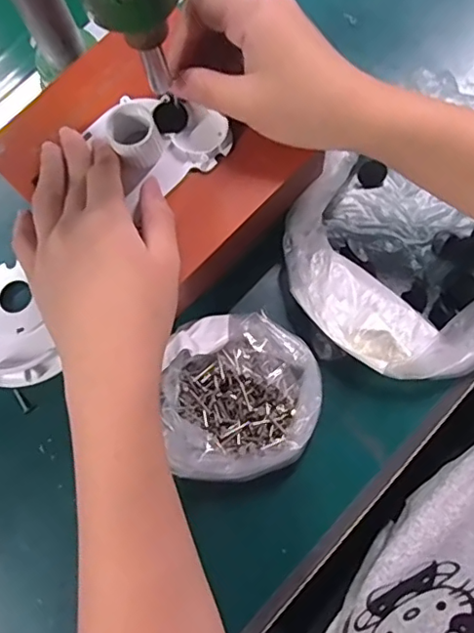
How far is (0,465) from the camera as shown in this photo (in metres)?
0.367

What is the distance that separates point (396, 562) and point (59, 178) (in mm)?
286

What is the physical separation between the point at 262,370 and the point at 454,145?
0.168 metres

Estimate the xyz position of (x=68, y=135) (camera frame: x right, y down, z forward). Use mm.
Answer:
(-98, -105, 325)

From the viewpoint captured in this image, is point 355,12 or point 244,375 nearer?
point 244,375

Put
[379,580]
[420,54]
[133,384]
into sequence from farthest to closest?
[420,54] → [379,580] → [133,384]

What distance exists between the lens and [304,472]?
0.350 m

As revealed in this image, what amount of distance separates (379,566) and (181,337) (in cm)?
17.4

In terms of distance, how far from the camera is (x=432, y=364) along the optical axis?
33.3 cm

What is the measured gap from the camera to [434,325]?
1.116ft

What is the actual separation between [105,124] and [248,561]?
0.267m

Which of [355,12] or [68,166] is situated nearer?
[68,166]

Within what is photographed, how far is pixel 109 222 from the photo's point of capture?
270 mm

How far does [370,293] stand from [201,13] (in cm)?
18.1

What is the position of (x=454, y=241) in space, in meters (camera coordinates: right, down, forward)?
(0.149, -0.051, 0.376)

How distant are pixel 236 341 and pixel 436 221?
161mm

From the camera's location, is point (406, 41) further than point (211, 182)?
Yes

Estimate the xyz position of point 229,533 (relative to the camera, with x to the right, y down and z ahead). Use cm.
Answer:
(-0.4, 13.3, 34.1)

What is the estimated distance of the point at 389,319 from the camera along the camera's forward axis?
0.337 m

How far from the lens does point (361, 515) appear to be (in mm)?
342

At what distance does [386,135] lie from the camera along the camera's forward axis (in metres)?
0.290

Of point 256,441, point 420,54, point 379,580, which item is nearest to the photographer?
point 379,580

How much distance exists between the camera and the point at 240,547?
0.339 meters
